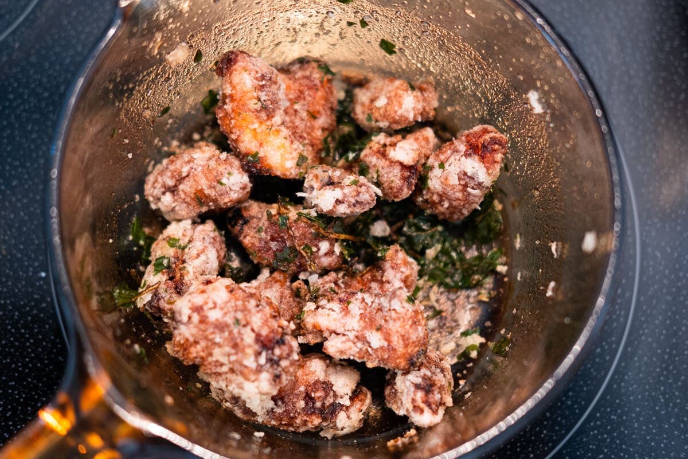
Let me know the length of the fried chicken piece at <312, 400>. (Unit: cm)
5.0 centimetres

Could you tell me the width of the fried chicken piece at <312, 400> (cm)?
2.8 centimetres

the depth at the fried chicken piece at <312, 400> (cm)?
28.8 centimetres

